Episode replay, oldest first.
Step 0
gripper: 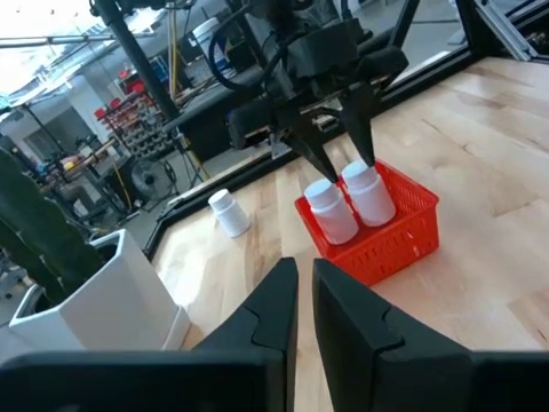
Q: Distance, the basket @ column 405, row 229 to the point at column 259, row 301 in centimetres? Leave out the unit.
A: 29.4
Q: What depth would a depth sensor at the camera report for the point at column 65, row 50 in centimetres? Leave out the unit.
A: 388.8
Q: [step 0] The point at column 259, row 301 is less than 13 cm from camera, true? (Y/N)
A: Y
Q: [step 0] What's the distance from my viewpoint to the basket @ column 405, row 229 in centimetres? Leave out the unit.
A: 34.3
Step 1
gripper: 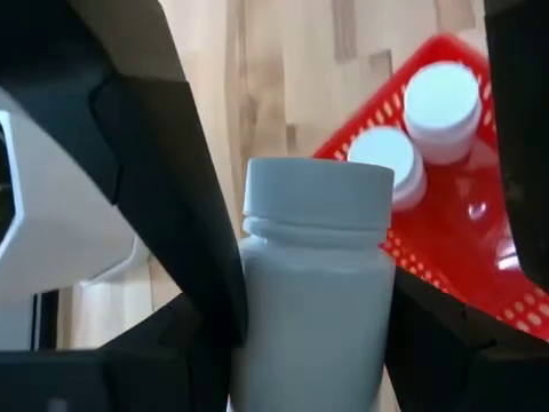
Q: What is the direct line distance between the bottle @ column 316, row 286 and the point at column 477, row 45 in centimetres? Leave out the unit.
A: 26.1
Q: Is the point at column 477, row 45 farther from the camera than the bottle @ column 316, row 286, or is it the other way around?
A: point at column 477, row 45
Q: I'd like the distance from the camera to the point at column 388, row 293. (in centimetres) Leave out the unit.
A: 8.6
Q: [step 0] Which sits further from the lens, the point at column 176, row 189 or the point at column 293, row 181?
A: point at column 176, row 189
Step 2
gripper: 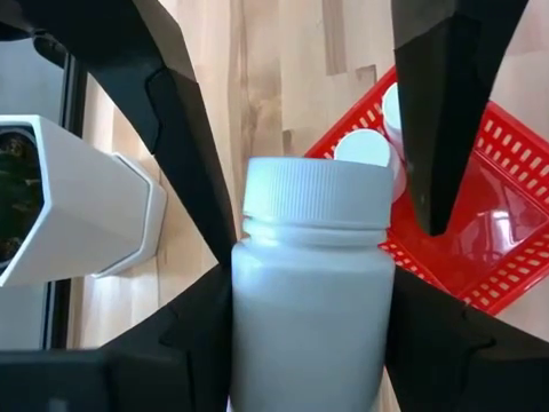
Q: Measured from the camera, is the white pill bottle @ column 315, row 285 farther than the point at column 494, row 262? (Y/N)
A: N
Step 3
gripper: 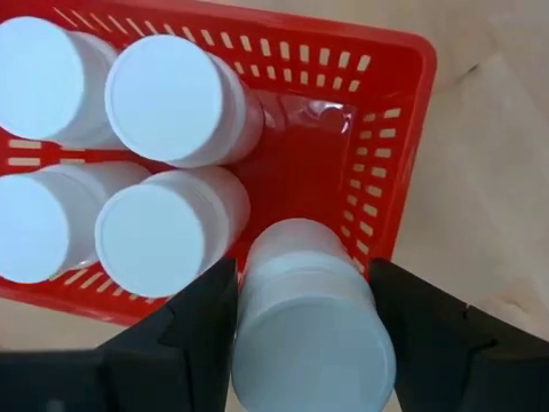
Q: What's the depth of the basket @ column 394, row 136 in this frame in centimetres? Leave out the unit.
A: 12.8
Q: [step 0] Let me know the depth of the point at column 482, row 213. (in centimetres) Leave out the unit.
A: 37.3
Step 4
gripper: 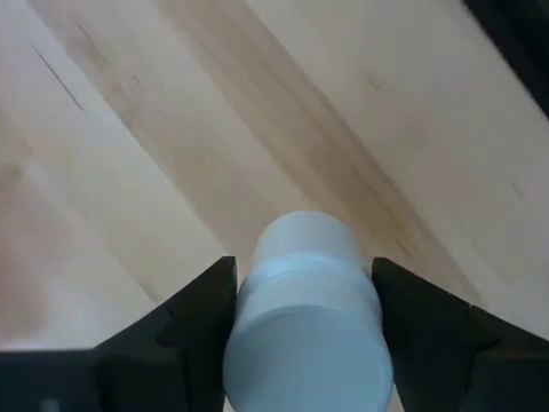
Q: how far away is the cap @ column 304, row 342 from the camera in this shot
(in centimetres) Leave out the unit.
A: 7.6
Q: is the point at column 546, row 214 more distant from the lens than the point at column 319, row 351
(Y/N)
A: Y
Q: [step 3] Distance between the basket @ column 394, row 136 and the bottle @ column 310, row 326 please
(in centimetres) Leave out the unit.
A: 8.0
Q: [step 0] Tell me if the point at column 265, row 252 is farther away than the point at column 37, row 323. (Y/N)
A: Y
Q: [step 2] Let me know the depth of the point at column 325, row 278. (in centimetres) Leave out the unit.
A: 7.8
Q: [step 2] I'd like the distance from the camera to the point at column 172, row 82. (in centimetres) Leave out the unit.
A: 8.2
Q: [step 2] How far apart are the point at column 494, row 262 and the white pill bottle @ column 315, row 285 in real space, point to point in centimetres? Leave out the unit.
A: 23.7
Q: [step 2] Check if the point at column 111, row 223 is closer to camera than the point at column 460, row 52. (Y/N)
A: N
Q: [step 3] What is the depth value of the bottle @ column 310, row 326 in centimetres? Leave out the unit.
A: 7.4
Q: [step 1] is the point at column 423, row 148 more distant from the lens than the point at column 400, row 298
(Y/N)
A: Y
